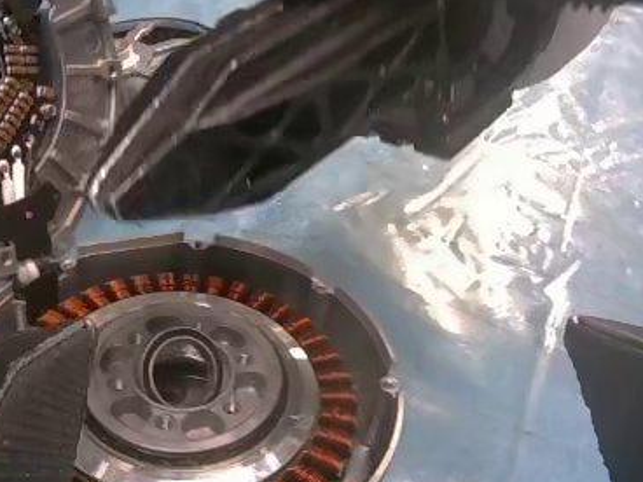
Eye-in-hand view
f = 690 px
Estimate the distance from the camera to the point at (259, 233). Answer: About 23.9cm.
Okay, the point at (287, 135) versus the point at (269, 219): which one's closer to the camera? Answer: I'd say the point at (287, 135).
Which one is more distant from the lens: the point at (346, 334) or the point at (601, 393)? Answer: The point at (346, 334), by depth.
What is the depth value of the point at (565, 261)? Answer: It's roughly 25.9cm from the lens.
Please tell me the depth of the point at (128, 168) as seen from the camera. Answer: It's roughly 10.4cm from the lens.
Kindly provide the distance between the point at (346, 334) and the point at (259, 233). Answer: The distance is about 8.7cm.
